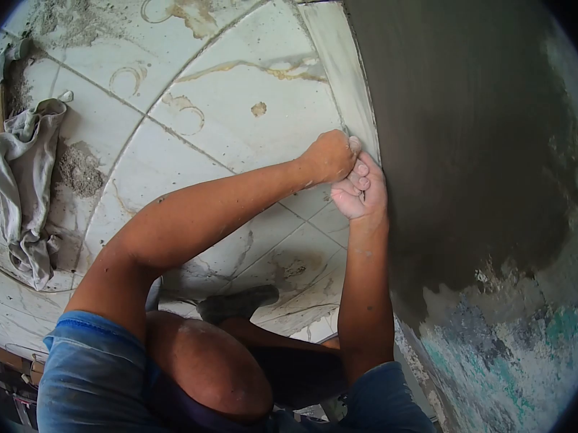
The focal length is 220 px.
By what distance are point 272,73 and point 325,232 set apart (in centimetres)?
44.3

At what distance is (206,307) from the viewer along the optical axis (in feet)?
1.941

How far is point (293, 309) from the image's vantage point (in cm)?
107.4

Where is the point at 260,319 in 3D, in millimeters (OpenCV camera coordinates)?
(-134, 497, 989)

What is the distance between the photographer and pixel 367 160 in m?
0.306

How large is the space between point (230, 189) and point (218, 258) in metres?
0.300

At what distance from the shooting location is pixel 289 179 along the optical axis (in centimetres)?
24.7

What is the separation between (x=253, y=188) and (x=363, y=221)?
0.164 m

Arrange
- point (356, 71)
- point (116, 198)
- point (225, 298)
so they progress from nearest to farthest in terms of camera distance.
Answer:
point (356, 71) < point (116, 198) < point (225, 298)

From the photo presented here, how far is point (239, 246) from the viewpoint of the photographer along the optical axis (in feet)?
1.565

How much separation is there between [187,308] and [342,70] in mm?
724

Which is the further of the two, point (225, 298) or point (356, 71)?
point (225, 298)

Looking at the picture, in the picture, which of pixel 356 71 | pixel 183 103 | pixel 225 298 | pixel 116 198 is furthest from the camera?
pixel 225 298

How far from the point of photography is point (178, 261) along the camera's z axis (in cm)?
21.5

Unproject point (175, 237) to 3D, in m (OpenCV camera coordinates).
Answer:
(-0.111, 0.021, 0.197)

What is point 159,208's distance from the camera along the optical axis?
19.2cm

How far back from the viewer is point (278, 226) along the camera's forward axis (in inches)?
19.43

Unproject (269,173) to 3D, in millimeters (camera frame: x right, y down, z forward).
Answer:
(-21, -48, 243)

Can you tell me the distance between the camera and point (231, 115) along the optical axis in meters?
0.262

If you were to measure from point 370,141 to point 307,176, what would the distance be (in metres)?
0.123

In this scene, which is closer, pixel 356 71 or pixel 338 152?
pixel 356 71

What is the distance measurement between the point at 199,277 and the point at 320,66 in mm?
509

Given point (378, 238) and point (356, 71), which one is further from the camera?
point (378, 238)
